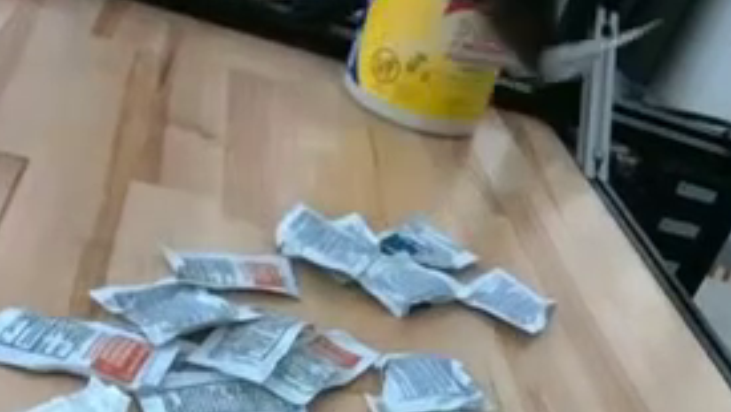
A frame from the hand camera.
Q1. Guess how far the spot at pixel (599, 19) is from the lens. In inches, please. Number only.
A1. 28.1

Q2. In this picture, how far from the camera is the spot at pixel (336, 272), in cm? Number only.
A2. 40.9

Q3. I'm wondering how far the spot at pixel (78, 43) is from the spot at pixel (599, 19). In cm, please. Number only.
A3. 39.4

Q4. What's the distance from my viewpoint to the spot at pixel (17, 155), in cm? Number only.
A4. 43.1

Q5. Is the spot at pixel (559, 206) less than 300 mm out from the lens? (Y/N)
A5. N

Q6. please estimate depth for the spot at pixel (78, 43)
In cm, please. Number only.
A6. 57.3

